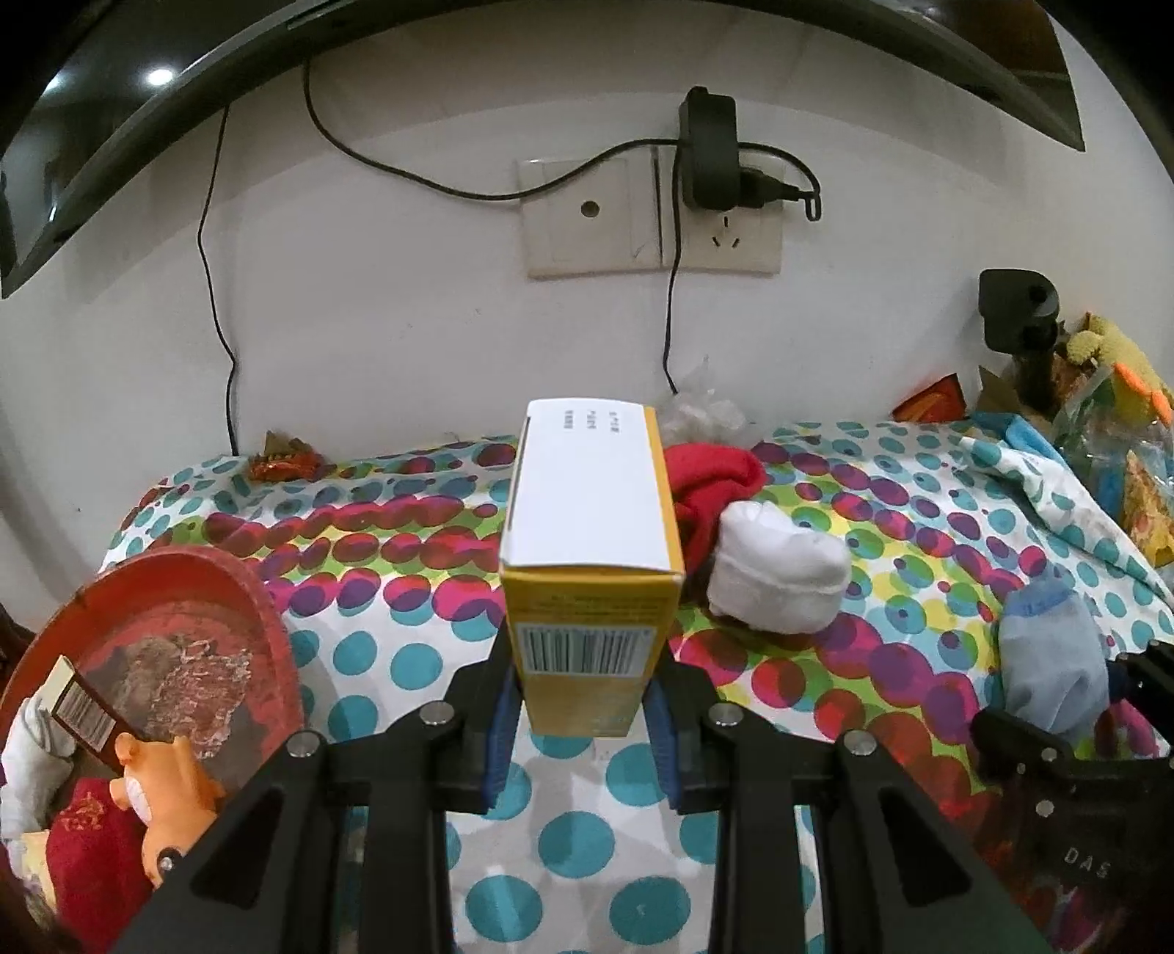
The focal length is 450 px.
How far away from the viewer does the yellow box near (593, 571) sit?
Maybe 6.7 cm.

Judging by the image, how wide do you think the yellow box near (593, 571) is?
It measures about 2.8 cm.

